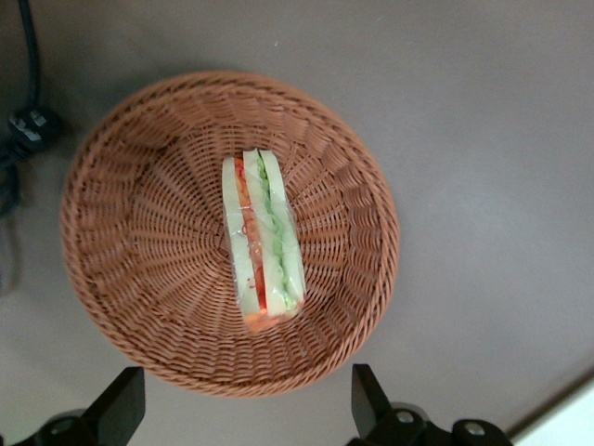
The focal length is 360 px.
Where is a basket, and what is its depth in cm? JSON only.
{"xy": [140, 233], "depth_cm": 33.6}
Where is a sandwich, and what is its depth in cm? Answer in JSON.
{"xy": [261, 242], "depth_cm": 26.9}
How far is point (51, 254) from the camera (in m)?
0.366
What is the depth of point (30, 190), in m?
0.348
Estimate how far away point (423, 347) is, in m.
0.385
